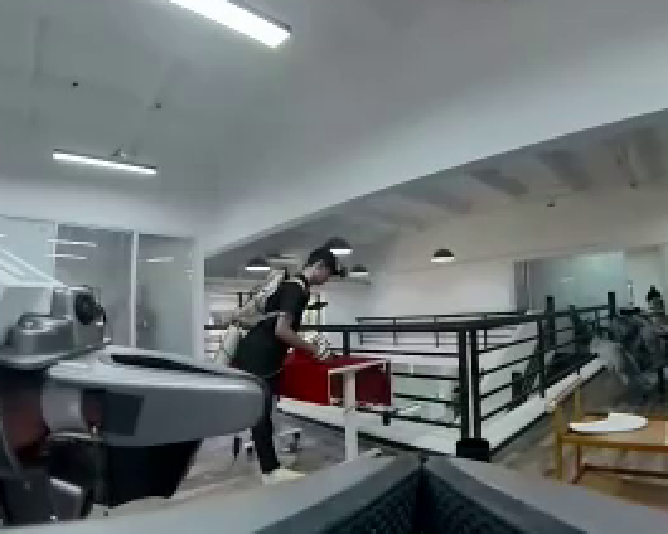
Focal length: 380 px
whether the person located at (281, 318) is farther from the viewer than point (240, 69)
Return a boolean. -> false
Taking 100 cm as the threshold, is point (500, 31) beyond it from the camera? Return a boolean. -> true
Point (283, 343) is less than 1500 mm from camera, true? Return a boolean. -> false
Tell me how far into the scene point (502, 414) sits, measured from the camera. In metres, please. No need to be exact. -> about 3.12 m
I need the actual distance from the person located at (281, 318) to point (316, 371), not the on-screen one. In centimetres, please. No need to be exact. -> about 42 cm
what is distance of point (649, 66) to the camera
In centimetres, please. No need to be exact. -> about 154 cm
